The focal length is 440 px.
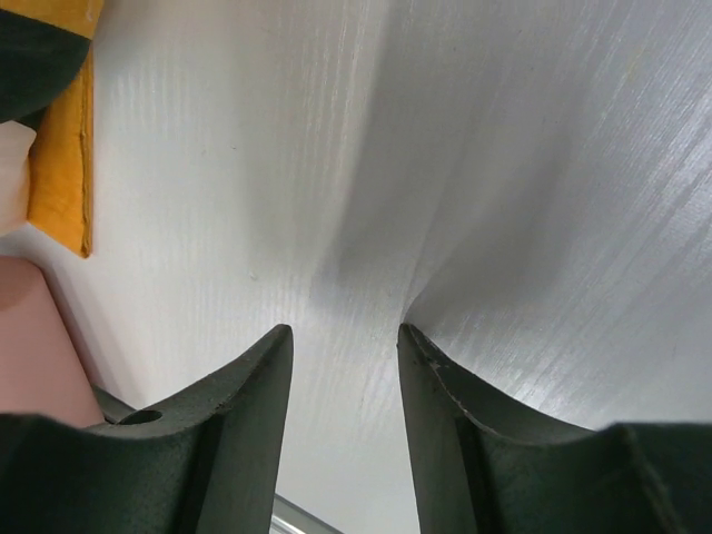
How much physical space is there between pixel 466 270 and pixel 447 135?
0.039 metres

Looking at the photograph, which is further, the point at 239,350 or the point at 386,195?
the point at 239,350

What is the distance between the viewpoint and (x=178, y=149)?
0.476 feet

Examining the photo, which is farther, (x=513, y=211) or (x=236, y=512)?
(x=513, y=211)

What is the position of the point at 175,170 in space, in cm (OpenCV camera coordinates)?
(-6.3, -3.5, 15.1)

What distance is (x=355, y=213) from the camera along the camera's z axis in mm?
129

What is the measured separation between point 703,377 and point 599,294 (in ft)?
0.116

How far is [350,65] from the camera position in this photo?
0.106m

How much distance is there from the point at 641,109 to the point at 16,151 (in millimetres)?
199

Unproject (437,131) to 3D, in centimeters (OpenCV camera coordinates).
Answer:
(2.0, -3.4, 10.6)

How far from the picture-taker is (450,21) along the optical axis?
92 millimetres

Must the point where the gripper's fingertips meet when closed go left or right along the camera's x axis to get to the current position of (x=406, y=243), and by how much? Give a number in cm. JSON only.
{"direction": "right", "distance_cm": 1.8}

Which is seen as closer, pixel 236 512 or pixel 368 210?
pixel 236 512

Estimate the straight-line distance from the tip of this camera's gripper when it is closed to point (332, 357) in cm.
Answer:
2.6

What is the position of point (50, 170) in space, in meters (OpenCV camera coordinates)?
(-0.125, -0.041, 0.176)

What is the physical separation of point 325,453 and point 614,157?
0.592ft

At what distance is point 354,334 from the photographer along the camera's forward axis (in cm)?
15.8

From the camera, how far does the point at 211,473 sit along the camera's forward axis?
0.063 m

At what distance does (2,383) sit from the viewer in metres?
0.215

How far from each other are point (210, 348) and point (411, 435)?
12.0 cm

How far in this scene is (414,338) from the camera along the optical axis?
0.412ft

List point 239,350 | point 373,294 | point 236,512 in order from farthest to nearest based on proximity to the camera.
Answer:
point 239,350 → point 373,294 → point 236,512

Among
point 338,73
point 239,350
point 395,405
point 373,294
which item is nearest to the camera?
point 338,73

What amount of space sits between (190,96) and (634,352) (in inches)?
5.75

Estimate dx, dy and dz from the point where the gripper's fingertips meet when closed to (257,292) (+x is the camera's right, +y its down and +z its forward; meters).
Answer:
(-0.034, -0.012, 0.019)

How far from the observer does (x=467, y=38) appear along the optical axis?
9.2 centimetres

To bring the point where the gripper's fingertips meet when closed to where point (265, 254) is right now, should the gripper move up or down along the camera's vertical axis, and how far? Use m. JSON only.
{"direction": "up", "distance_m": 0.026}
